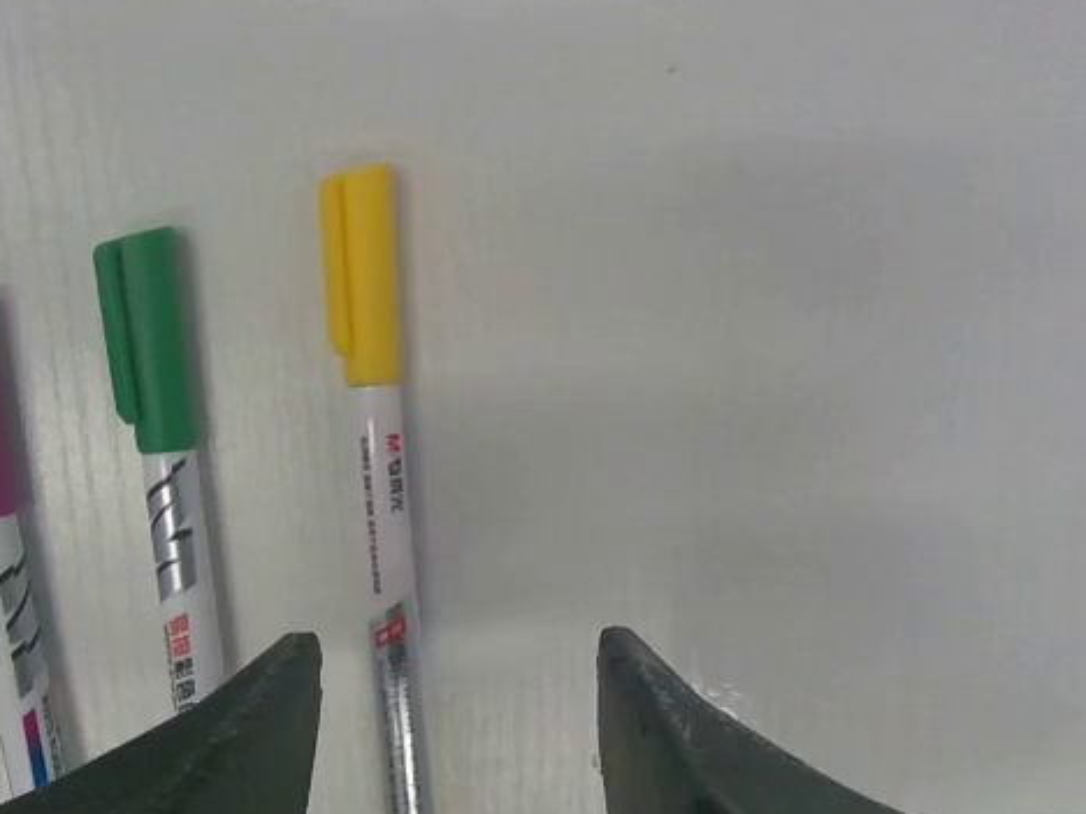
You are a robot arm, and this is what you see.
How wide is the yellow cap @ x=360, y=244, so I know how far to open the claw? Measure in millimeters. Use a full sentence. Edge to edge, the yellow cap @ x=360, y=244 spans 13 millimeters.
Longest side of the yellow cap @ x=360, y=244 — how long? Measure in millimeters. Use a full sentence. In the real world, the longest dimension of the yellow cap @ x=360, y=244 is about 38 millimeters.
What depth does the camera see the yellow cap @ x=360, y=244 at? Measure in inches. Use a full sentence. From where the picture was taken, the yellow cap @ x=360, y=244 is about 6.5 inches away.
